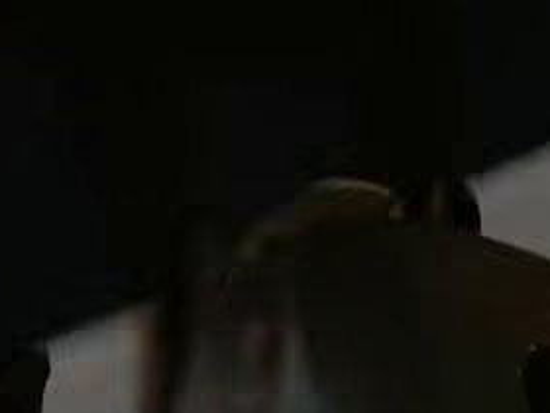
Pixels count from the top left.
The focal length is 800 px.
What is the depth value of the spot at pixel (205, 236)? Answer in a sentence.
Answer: Measured from the camera, the spot at pixel (205, 236) is 60.3 cm away.
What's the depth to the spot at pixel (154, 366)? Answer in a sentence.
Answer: From the viewpoint of this photo, the spot at pixel (154, 366) is 61.2 cm away.
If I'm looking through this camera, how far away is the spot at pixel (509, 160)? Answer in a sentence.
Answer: The spot at pixel (509, 160) has a depth from the camera of 67.6 cm.
